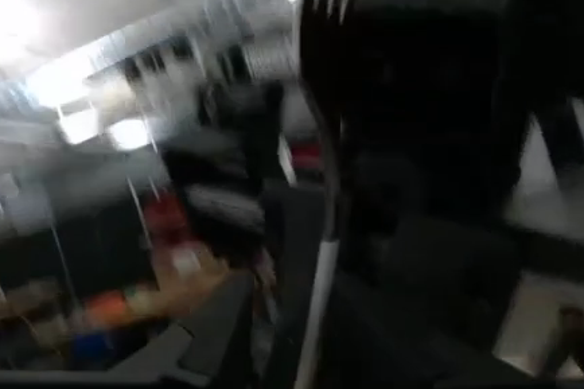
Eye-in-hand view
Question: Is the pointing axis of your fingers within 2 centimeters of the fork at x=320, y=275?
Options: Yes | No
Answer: Yes

